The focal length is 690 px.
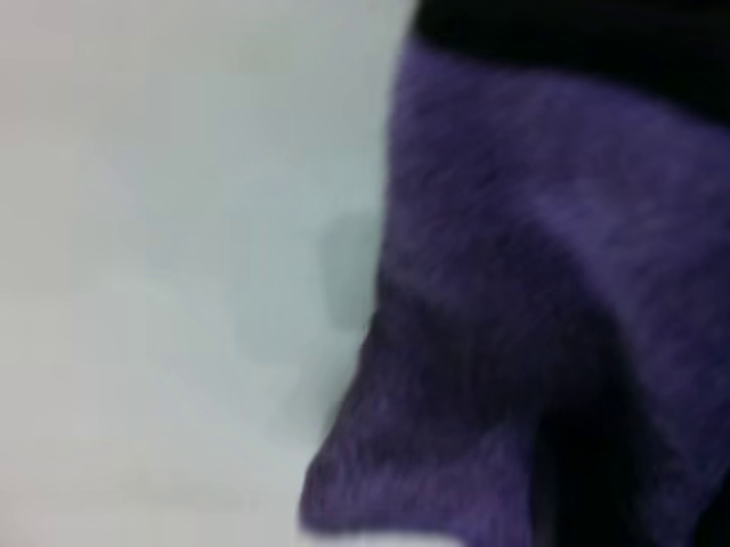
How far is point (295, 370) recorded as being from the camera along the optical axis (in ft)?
0.508

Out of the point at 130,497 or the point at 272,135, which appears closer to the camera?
the point at 272,135

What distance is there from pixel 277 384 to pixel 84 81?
2.95 inches

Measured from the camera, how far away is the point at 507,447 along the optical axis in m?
0.131

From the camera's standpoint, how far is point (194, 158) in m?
0.127

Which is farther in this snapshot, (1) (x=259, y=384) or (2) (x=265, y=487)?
(2) (x=265, y=487)

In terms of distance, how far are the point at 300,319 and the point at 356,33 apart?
2.39 inches

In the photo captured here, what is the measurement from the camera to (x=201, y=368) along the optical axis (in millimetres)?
160

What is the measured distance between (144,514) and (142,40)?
138mm

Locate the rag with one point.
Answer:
(536, 342)

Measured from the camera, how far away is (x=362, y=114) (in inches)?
4.62

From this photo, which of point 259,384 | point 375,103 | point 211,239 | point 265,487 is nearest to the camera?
point 375,103

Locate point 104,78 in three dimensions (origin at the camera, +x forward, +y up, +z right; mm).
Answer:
(120, 35, -44)

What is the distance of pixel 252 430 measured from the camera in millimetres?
169

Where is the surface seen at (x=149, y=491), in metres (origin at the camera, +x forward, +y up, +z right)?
(0.192, -0.058, -0.057)

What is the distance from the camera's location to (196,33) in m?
0.113

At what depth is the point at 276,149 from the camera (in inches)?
4.83

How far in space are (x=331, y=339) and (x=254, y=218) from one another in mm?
32
